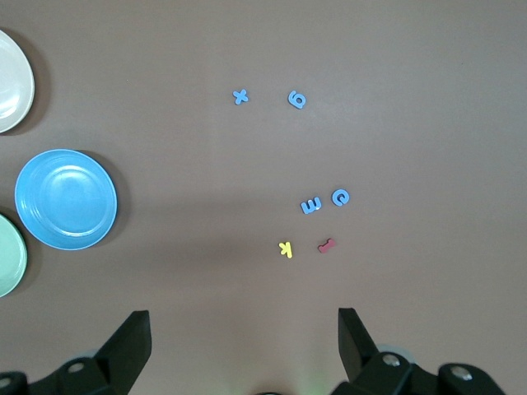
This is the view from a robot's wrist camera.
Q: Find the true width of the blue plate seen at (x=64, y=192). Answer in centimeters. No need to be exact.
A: 19 cm
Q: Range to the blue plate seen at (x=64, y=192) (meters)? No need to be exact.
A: 0.62 m
